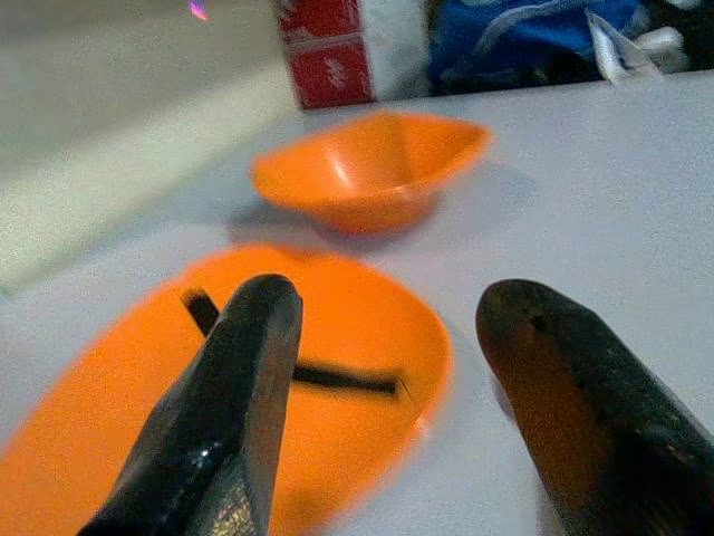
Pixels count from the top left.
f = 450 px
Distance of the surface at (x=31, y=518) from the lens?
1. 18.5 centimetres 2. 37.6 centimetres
1.

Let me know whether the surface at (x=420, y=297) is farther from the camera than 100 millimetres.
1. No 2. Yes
2.

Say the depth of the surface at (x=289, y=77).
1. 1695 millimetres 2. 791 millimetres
2.

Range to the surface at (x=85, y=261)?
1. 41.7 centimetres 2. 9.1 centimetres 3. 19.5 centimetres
1.

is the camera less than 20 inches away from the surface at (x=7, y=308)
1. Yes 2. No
1.

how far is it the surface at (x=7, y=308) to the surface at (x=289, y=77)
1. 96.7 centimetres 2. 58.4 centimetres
2.

